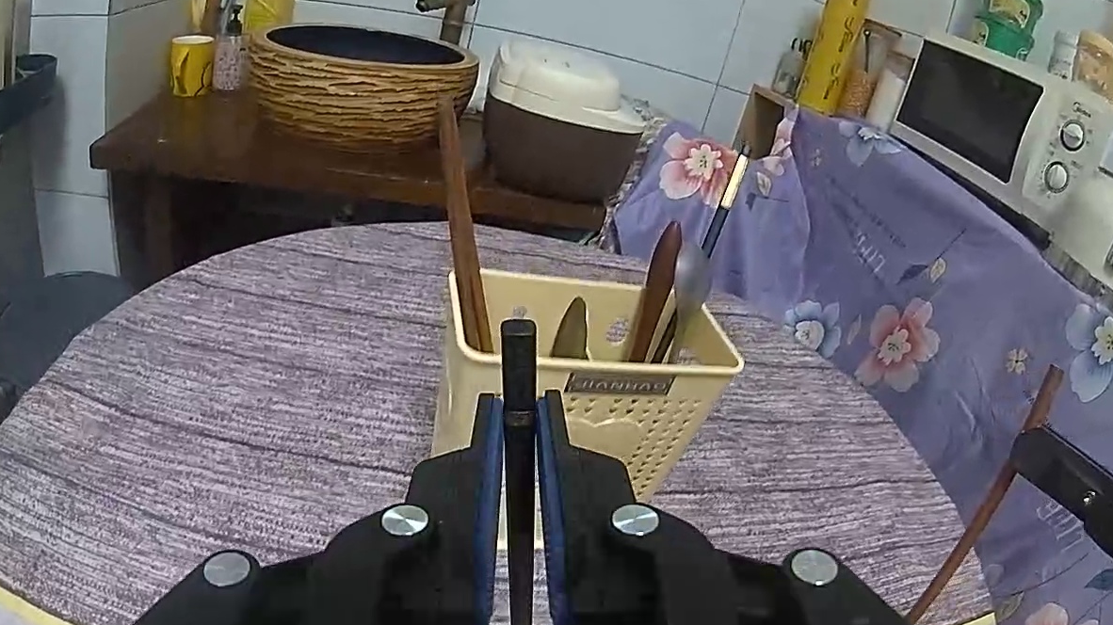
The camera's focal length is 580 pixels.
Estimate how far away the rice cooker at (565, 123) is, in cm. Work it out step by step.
True span ≈ 22.1 cm
Endpoints: (485, 106), (638, 140)
Apparent span = √((638 - 485)² + (140 - 106)²) = 157 px
Distance = focal length · true span / apparent span = 580 · 22.1 / 157 = 81.6 cm
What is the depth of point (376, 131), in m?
0.788
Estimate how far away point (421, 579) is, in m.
0.065
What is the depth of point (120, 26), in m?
0.674
